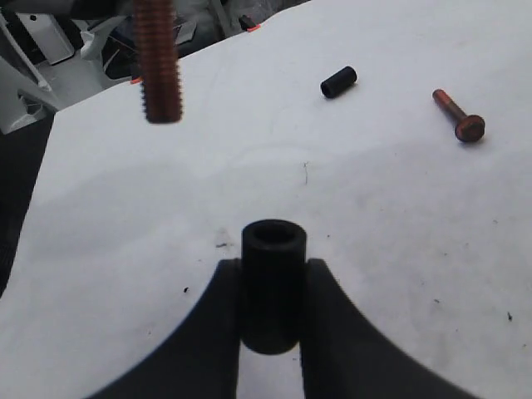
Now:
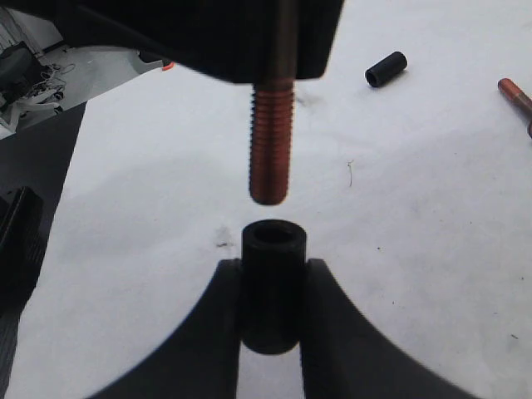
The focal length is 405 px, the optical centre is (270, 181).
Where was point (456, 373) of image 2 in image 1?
[389, 333]
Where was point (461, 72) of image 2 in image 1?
[403, 85]
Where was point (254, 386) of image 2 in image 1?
hidden
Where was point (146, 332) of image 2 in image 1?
[117, 320]
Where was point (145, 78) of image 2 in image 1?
[112, 91]
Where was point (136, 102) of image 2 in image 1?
[106, 113]
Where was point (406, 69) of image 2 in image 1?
[356, 82]
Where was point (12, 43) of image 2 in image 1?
out of view
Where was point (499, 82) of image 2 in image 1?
[434, 93]
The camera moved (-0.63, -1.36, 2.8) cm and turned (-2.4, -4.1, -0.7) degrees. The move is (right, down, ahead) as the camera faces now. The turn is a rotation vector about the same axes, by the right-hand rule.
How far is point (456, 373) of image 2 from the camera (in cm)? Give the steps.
Same point in image 1: (389, 333)
Lens distortion: small
Corrected for the turn = (389, 333) rotated by (2.4, 4.1, 0.7) degrees = (417, 319)
Parallax in y = 319 - 373 = -54 px
Pixels from centre = 319 - 181 = 138 px
Depth = (focal length * move down - pixels from centre * move ahead) / parallax = (405 * (-1.36) - 138 * 2.8) / (-54) = (-550.8 - 386.4) / (-54) = -937.2 / (-54) = 17.4 cm
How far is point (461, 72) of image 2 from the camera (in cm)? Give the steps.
Same point in image 1: (403, 85)
Lens distortion: small
Corrected for the turn = (403, 85) rotated by (2.4, 4.1, 0.7) degrees = (439, 66)
Parallax in x = 439 - 461 = -22 px
Pixels from centre = 439 - 270 = 169 px
Depth = (focal length * move right - pixels from centre * move ahead) / parallax = (405 * (-0.63) - 169 * 2.8) / (-22) = (-255.15 - 473.2) / (-22) = -728.35 / (-22) = 33.1 cm
